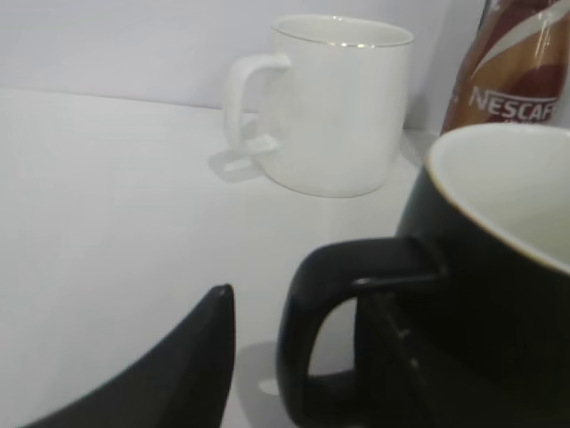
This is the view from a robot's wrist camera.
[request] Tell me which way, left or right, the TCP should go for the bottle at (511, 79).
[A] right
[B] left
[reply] A
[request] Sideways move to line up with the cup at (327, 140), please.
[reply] Right: 2.0 centimetres
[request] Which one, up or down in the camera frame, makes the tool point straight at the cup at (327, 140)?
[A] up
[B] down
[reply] A
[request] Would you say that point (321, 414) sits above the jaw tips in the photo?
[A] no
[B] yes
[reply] A
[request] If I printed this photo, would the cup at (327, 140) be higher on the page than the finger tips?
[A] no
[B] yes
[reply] B
